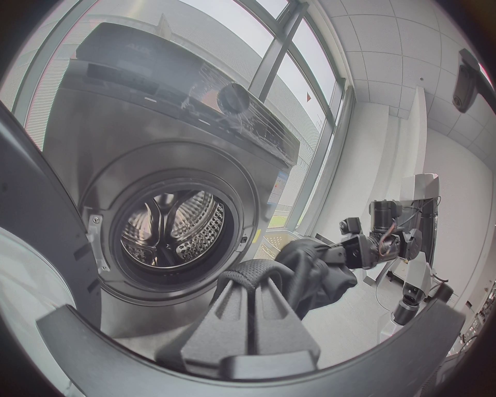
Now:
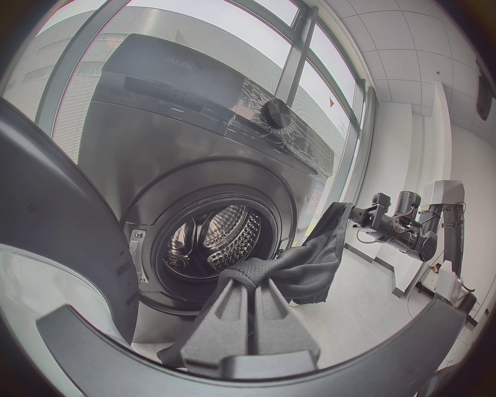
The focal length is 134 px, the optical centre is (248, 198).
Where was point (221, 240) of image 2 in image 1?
[189, 230]
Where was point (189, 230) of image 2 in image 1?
[155, 220]
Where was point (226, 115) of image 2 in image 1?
[180, 98]
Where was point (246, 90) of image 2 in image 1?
[203, 74]
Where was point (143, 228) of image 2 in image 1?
[100, 213]
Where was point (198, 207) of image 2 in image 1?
[151, 190]
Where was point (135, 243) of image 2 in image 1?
[93, 229]
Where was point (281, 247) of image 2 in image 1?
[245, 235]
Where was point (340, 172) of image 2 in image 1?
[312, 165]
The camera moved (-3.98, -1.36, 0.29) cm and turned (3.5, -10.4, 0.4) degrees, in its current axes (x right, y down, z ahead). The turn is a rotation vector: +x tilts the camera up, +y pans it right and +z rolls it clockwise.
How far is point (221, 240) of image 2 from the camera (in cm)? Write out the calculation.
Same point in image 1: (189, 230)
Lens distortion: small
Corrected for the turn = (189, 230) rotated by (-3.5, 10.4, -0.4) degrees = (216, 237)
Disparity in x = 216 - 221 = -5 px, too small to triangulate
Depth ≈ 63.1 cm
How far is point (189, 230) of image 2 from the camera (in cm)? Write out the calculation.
Same point in image 1: (155, 220)
Lens distortion: too large to triangulate
Depth ≈ 52.8 cm
